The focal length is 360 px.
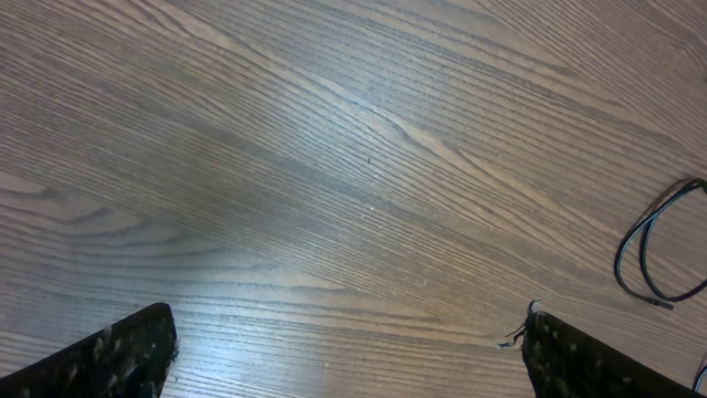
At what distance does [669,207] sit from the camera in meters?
0.421

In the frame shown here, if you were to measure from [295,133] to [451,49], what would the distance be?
15.9 cm

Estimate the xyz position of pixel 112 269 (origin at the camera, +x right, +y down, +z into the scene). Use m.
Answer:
(-0.199, 0.057, 0.292)

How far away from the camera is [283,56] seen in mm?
290

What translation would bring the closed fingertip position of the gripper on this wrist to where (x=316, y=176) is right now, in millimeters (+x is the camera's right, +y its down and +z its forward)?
(-33, -54, 221)

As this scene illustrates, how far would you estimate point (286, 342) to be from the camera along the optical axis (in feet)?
1.119

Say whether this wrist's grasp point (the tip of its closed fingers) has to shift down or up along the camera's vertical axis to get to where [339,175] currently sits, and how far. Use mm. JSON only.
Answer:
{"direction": "up", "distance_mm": 55}

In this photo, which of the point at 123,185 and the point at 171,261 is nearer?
the point at 123,185

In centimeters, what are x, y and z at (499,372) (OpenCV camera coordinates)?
(16.7, 19.8, 41.0)

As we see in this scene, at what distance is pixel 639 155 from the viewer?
1.296ft

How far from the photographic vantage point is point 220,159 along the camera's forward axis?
29.5 centimetres

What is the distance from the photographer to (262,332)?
13.12 inches

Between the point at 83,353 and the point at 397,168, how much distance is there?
11.27 inches

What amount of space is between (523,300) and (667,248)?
0.671 feet

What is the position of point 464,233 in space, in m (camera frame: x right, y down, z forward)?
(0.111, 0.034, 0.362)

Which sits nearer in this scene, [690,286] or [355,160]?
[355,160]

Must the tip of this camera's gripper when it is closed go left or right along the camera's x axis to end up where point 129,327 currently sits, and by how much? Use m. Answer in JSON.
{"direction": "left", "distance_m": 0.048}

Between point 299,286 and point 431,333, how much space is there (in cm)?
15.1

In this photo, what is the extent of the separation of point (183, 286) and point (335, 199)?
5.94 inches

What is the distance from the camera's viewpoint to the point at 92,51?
0.259m

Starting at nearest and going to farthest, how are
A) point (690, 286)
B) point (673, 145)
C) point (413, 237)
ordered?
point (413, 237) → point (673, 145) → point (690, 286)

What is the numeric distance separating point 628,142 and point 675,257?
174 mm

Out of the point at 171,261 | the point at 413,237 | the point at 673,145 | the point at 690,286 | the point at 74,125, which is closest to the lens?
the point at 74,125

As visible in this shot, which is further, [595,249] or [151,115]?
[595,249]

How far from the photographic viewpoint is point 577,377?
0.074 metres

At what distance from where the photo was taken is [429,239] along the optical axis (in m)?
0.354

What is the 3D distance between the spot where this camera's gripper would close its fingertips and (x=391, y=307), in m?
0.278
